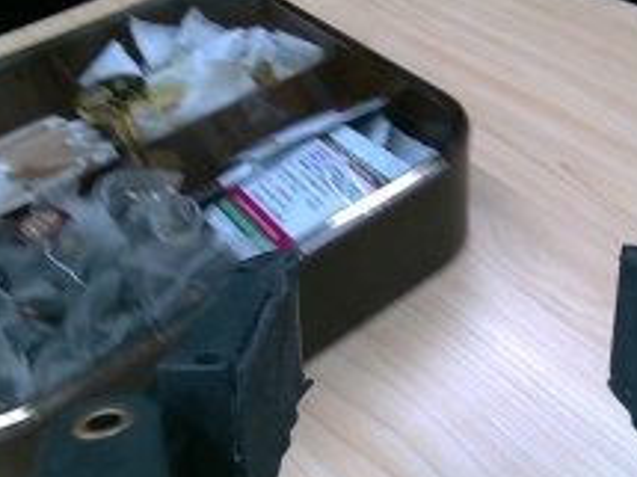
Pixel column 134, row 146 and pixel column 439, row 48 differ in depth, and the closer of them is pixel column 134, row 146.
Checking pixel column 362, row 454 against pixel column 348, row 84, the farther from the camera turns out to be pixel column 348, row 84.
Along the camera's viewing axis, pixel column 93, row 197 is 30.5cm out.
